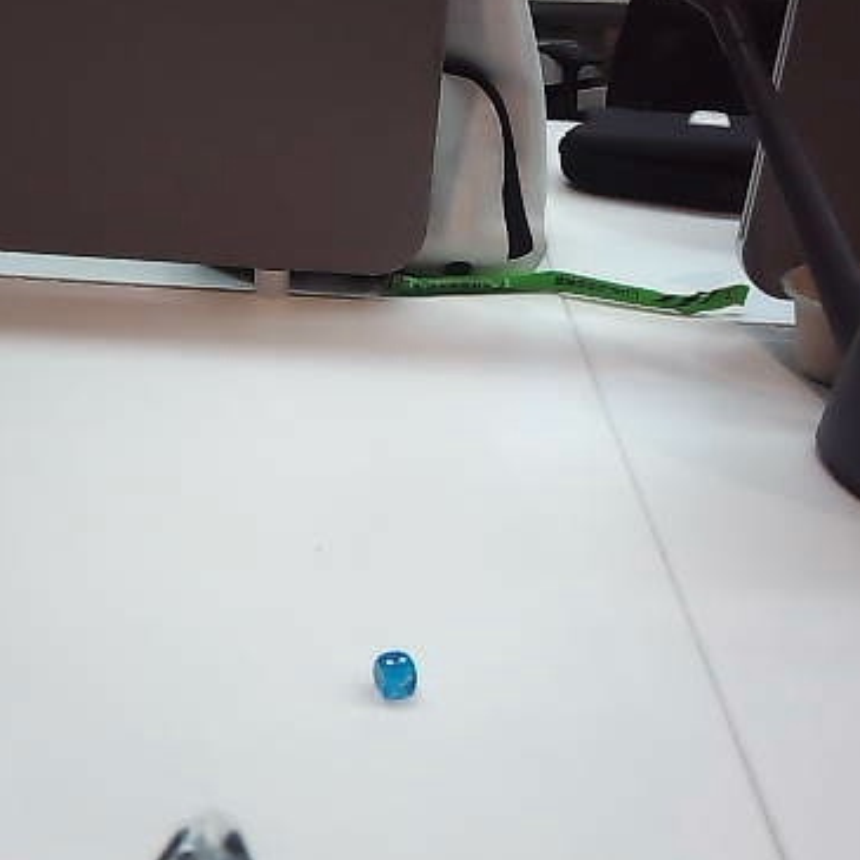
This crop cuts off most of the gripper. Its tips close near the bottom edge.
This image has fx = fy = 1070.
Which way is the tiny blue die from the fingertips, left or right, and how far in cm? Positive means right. 3.4
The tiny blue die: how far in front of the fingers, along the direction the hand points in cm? 19.7
